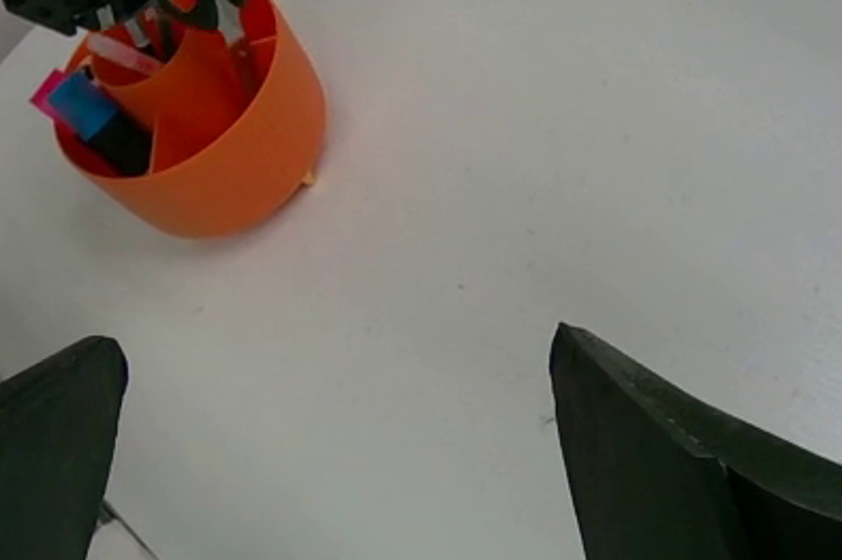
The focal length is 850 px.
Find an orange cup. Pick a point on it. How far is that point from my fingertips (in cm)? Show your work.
Where the fingertips would meet: at (336, 350), depth ≈ 14.9 cm
Orange cup: at (236, 150), depth ≈ 45.1 cm
Forward = object depth − fingertip depth = 45.1 − 14.9 = 30.2 cm
Right of the fingertips ≈ -6.4 cm
Down from the fingertips ≈ -6.7 cm
Distance = √(forward² + right² + down²) = √(30.2² + (-6.4)² + (-6.7)²) = 31.6 cm
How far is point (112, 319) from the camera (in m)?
0.533
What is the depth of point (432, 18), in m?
0.553
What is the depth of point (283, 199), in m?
0.503
